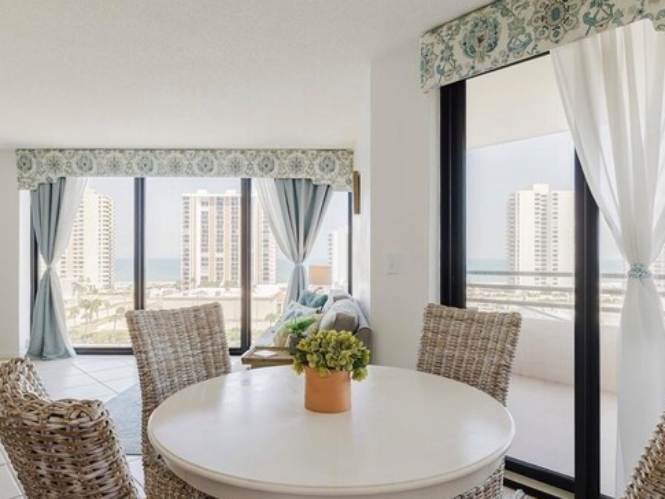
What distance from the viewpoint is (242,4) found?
2.17 metres

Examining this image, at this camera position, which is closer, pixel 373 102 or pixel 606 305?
pixel 606 305

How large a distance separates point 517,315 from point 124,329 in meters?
5.16

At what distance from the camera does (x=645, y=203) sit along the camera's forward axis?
1.86 m

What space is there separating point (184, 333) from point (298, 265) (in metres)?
3.58

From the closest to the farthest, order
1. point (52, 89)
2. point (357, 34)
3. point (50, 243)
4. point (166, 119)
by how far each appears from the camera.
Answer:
point (357, 34) < point (52, 89) < point (166, 119) < point (50, 243)

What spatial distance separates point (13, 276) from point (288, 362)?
394cm

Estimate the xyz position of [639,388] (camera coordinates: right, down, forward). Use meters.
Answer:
(1.25, 0.57, 1.86)

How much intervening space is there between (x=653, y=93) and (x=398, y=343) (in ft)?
5.61

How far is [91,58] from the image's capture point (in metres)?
2.74

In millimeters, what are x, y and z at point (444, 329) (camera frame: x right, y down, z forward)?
(480, 344, 1926)

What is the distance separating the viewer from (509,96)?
2.45 m

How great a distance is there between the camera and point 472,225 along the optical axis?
8.42 ft

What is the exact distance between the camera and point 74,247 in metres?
5.50

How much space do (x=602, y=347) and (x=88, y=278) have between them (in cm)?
550

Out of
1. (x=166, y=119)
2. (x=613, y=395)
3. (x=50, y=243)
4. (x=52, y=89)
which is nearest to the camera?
(x=613, y=395)

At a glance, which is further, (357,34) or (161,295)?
(161,295)

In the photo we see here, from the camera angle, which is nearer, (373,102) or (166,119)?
(373,102)

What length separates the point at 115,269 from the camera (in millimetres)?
5534

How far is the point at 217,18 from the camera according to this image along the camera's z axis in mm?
2295

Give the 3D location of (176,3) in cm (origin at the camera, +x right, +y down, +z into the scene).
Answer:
(-75, -118, 215)

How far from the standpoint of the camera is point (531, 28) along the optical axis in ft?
6.90

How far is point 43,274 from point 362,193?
3.95 metres
